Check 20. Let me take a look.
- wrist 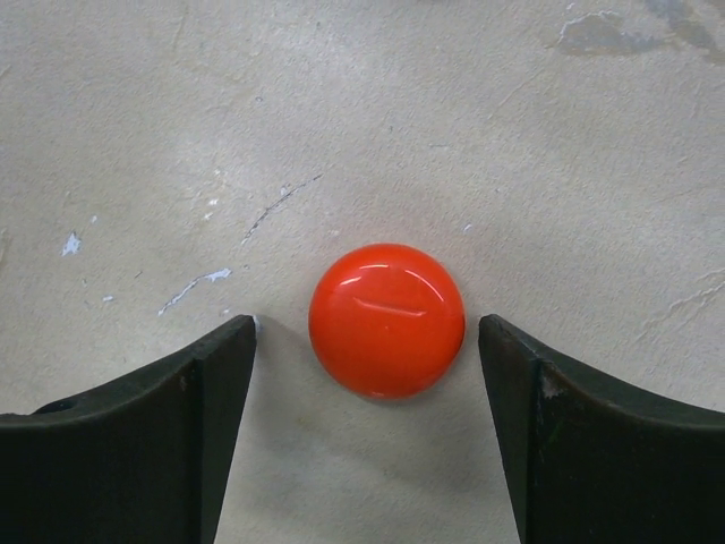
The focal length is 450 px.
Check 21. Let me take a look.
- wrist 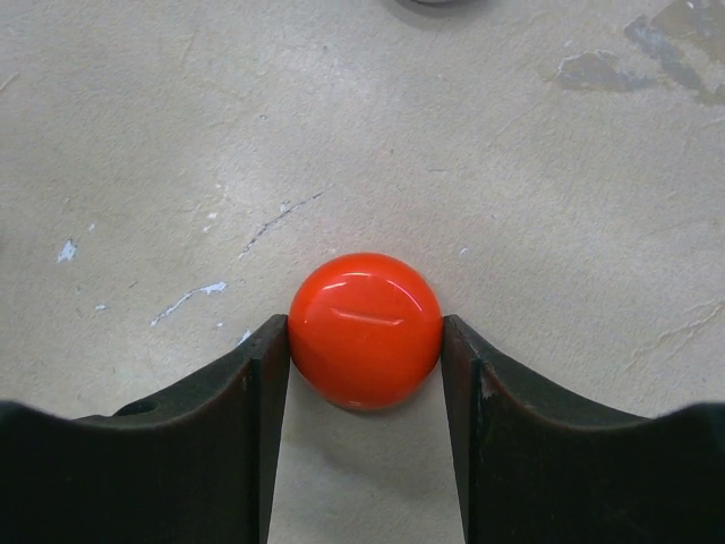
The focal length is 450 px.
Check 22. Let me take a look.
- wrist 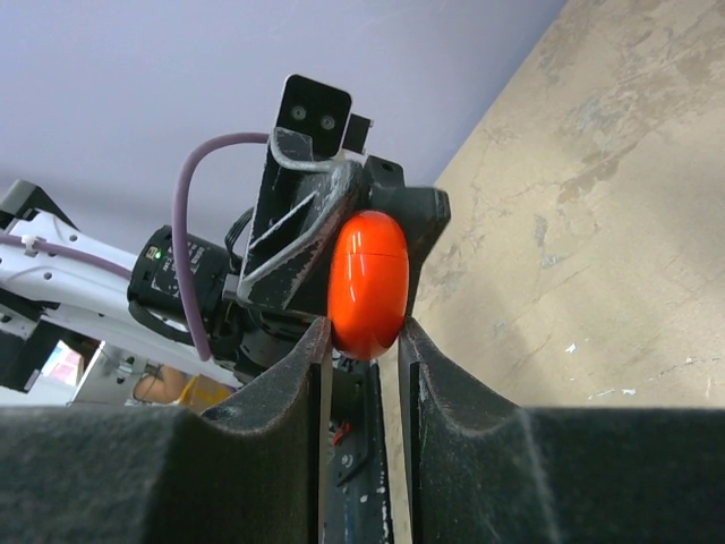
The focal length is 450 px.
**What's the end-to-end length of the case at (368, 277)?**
0.046m

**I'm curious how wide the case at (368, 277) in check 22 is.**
0.025m

